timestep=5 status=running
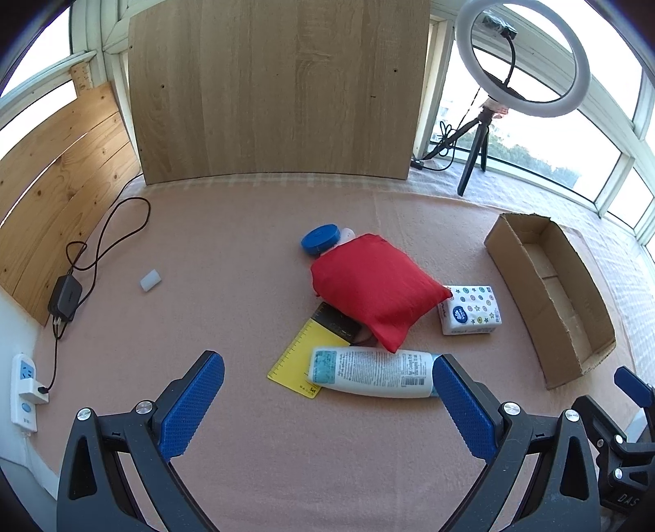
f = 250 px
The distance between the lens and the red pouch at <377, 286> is 231 mm.
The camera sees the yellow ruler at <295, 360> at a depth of 240 mm.
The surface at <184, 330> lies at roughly 250 mm from the camera.
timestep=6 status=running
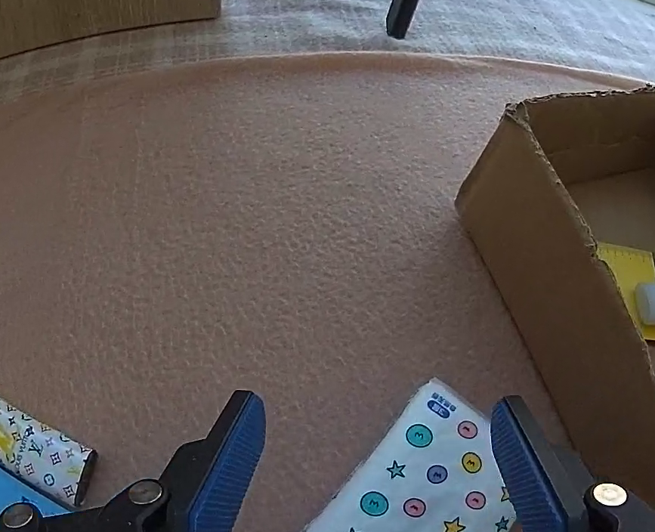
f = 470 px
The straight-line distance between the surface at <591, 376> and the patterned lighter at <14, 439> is 209 mm.
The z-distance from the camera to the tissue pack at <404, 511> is 123 mm.
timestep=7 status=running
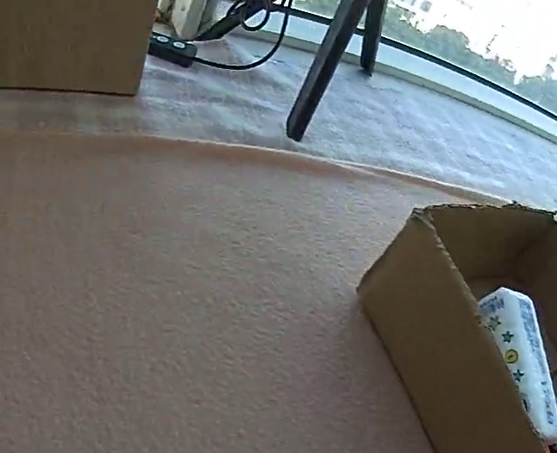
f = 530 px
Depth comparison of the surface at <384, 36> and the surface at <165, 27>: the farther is the surface at <384, 36>.
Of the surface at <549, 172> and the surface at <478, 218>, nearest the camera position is the surface at <478, 218>.
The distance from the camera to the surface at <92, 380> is 193 mm.
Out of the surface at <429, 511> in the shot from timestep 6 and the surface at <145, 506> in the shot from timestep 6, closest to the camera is the surface at <145, 506> in the shot from timestep 6.
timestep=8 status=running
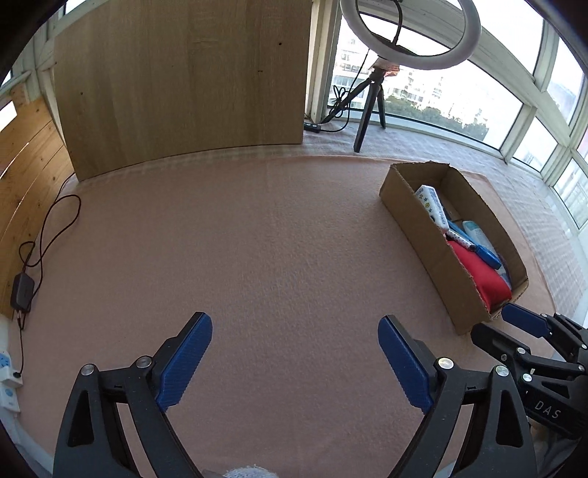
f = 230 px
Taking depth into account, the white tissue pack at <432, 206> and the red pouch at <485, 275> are 118 mm apart.
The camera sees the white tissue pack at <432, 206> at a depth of 264 mm.
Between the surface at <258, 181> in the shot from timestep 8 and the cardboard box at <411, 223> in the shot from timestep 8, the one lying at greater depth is the surface at <258, 181> in the shot from timestep 8.
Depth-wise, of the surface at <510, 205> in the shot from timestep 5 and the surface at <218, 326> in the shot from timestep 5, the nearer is the surface at <218, 326> in the shot from timestep 5.
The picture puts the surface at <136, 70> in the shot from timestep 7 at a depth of 331 mm.
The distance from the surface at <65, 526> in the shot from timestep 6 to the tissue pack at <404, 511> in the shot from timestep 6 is 94 mm.
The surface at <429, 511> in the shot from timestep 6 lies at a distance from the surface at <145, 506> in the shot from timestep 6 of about 88 mm.
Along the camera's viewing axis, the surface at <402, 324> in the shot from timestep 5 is 223 mm out.
